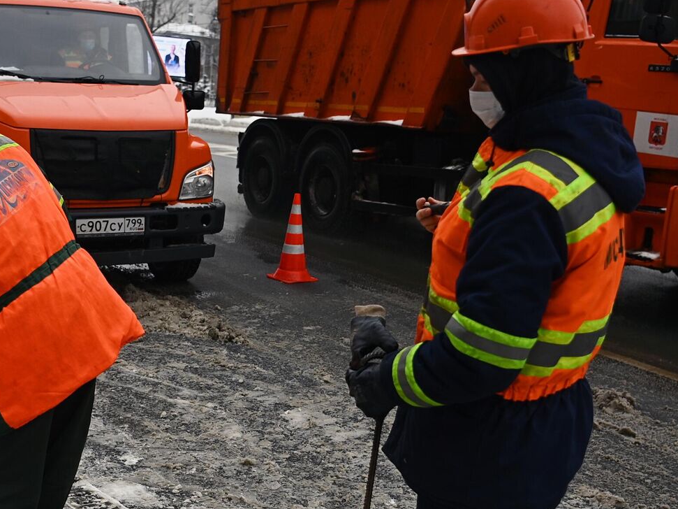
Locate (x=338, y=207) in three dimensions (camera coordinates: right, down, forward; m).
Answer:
(-0.02, -0.53, 10.51)

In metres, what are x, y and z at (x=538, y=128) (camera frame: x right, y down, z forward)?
(0.43, -0.27, 2.08)

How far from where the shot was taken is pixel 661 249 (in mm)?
7118

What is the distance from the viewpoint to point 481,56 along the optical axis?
216 cm

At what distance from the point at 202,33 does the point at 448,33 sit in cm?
4908

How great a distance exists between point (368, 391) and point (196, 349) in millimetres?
3993

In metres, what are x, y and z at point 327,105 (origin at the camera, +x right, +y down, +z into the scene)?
(-0.14, -1.69, 10.63)

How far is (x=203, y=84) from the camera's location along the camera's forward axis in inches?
1817

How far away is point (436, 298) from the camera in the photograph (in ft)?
7.28

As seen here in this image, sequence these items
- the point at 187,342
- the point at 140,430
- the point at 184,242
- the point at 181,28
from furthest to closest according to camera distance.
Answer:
1. the point at 181,28
2. the point at 184,242
3. the point at 187,342
4. the point at 140,430

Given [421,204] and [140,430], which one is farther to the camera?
[140,430]

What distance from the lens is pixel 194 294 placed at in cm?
760

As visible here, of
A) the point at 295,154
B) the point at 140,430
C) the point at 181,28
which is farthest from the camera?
the point at 181,28

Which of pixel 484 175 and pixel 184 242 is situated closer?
pixel 484 175

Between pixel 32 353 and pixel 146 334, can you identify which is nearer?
pixel 32 353

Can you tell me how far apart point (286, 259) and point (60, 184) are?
229 centimetres

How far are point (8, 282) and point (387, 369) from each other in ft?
3.64

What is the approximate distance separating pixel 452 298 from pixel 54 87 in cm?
567

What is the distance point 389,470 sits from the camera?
14.0 ft

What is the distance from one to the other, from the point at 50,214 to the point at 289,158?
29.0 ft

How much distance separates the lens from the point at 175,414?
482 centimetres

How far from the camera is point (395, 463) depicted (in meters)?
2.31

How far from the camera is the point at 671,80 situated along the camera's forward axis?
7.12 metres
